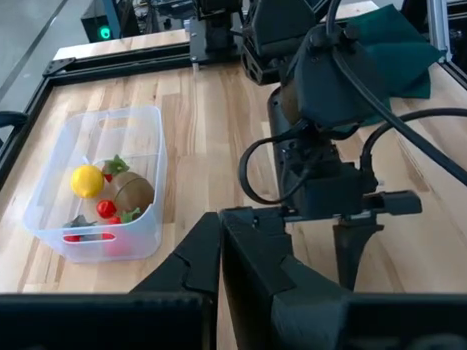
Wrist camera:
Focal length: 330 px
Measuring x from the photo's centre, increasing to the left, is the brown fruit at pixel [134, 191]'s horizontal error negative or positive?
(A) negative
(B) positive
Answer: (B)
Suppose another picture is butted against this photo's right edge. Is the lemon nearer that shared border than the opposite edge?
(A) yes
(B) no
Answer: (B)
